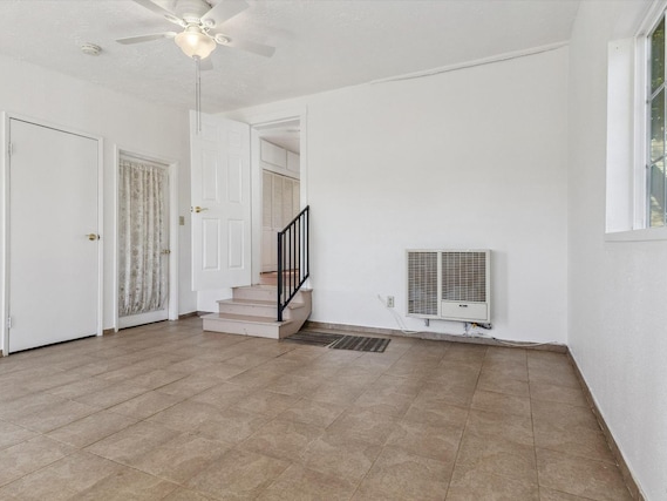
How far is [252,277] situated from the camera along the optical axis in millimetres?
4862

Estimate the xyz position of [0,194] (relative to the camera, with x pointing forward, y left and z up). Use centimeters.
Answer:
(328, 293, 49)

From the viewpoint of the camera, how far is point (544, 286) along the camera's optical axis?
3.34 metres

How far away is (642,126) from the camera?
1720 millimetres

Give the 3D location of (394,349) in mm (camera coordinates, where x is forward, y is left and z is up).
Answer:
(3426, -559, -903)

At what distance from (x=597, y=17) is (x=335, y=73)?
2268mm

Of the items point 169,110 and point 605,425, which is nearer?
point 605,425

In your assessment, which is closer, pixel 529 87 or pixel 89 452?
pixel 89 452

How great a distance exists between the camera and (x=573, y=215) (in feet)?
9.69

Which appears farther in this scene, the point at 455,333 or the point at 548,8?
the point at 455,333

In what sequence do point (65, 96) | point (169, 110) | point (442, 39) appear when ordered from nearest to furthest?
1. point (442, 39)
2. point (65, 96)
3. point (169, 110)

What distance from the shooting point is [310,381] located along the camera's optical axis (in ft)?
8.55

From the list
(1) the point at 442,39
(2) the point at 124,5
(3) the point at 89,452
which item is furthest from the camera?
(1) the point at 442,39

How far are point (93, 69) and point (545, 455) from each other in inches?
185

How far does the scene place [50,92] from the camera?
3.65m

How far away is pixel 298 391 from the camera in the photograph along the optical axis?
244cm

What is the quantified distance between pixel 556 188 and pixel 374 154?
1756mm

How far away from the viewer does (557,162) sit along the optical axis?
3.30m

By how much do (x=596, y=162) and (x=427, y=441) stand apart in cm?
179

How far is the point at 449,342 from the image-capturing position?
3648 millimetres

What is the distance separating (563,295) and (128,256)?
178 inches

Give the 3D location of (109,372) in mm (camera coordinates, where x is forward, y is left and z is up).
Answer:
(2843, 1704, -928)

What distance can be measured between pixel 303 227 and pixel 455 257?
1744 mm
